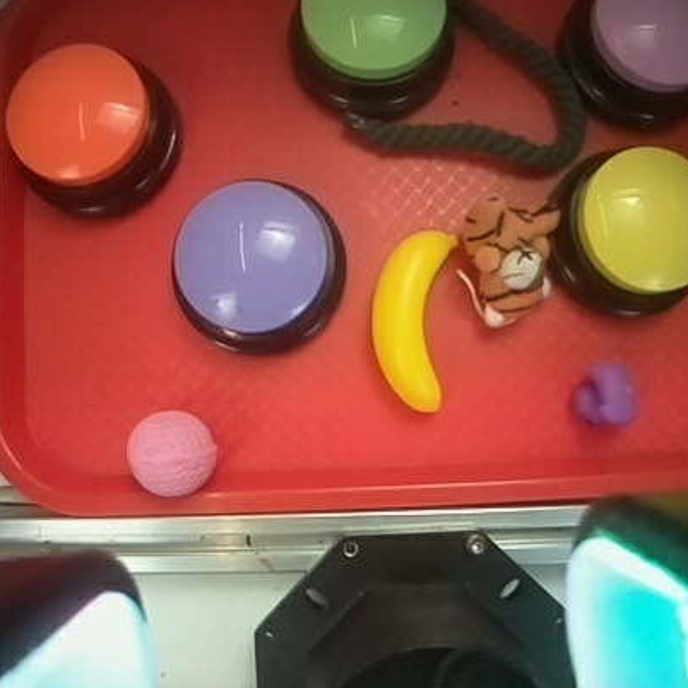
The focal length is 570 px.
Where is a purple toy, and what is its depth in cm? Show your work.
Position in the image: (606, 397)
Edges: (574, 395), (637, 395)
Apparent size = 637 - 574 = 63 px
Physical size ≈ 3.0 cm
Distance from the camera = focal length × physical size / apparent size = 570 × 3.0 / 63 = 27.1 cm
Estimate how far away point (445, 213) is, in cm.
29.9
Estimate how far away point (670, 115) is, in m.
0.287
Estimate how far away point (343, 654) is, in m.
0.237
